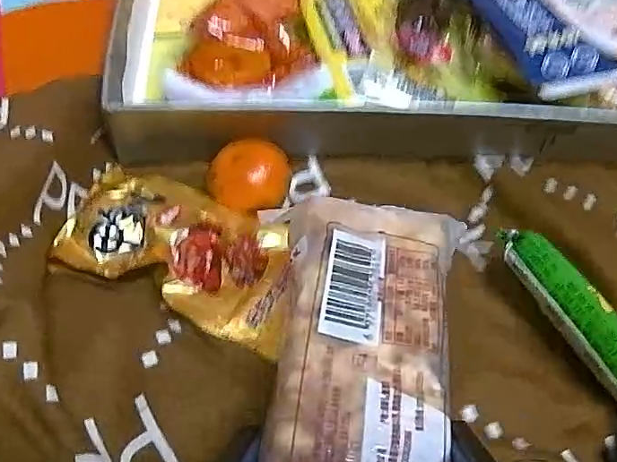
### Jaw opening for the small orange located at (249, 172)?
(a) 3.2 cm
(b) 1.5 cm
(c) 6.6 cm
(a)

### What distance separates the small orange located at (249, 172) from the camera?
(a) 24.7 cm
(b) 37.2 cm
(a)

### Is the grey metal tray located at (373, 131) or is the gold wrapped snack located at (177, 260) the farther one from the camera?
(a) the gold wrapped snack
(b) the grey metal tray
(b)

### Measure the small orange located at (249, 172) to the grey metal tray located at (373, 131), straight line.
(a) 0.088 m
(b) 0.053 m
(b)

